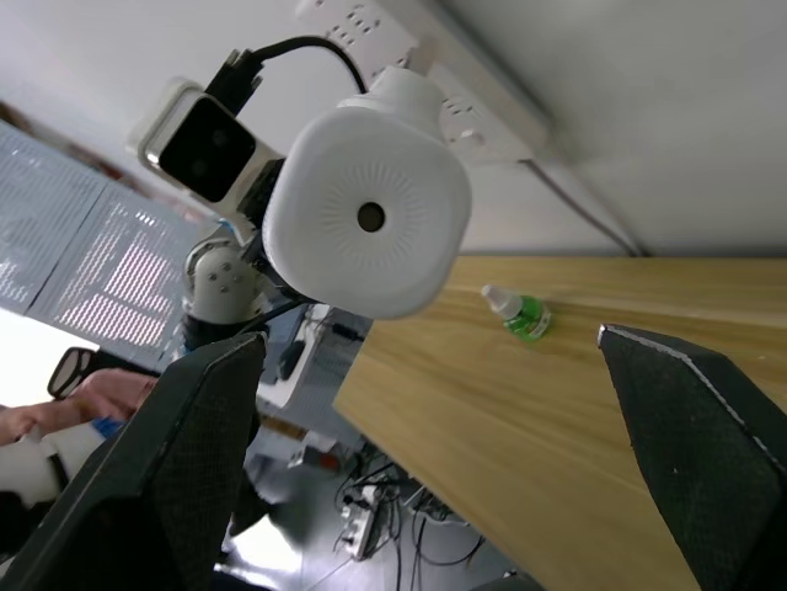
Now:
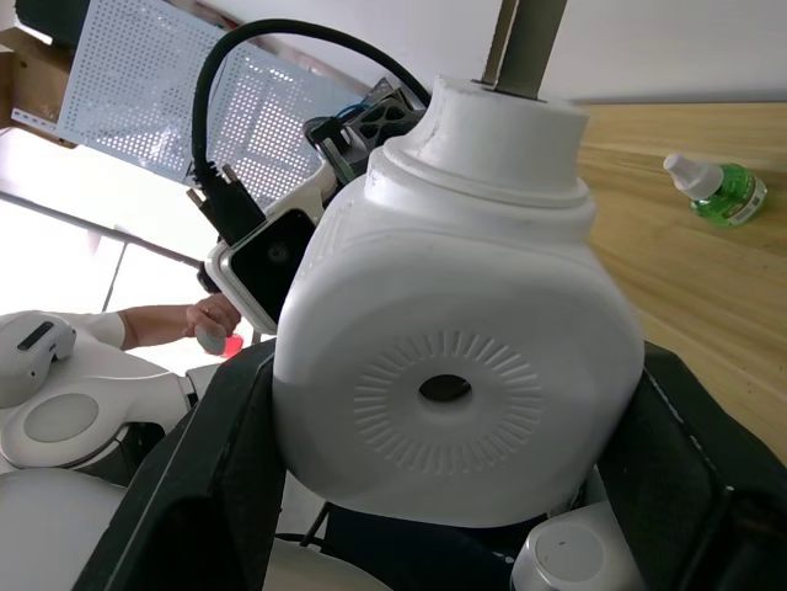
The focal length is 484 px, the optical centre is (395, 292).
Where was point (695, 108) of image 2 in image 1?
[501, 259]
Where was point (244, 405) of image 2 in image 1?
on the gripper
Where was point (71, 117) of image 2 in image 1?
out of view
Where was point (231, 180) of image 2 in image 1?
moved
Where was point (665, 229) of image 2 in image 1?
[490, 346]
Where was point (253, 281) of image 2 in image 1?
moved
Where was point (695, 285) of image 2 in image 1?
[513, 385]
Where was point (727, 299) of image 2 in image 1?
[535, 393]
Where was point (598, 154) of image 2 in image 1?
hidden
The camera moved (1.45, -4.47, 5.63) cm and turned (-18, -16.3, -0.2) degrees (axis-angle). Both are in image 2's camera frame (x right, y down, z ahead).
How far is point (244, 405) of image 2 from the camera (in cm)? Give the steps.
Match in image 1: it moves with the camera, so can't triangulate
Estimated depth ≈ 7.1 cm
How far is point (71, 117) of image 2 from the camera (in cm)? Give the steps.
Match in image 1: out of view, so can't triangulate
Estimated depth ≈ 121.2 cm
